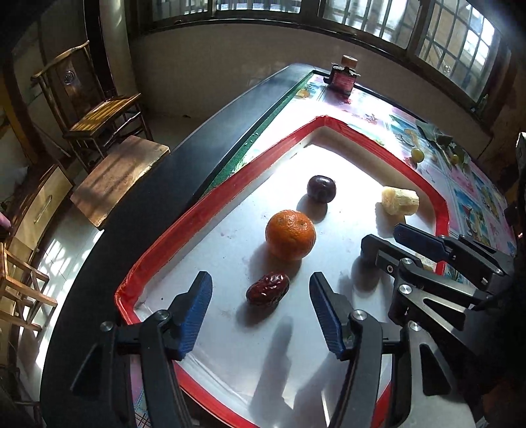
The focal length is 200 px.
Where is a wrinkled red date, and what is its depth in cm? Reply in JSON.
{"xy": [268, 289], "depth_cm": 11.9}
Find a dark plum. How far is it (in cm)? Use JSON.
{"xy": [321, 188], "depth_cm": 16.5}
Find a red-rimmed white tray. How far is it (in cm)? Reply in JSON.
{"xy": [184, 224], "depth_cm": 13.4}
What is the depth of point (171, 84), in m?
1.156
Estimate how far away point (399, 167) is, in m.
0.197
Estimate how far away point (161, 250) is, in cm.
12.6
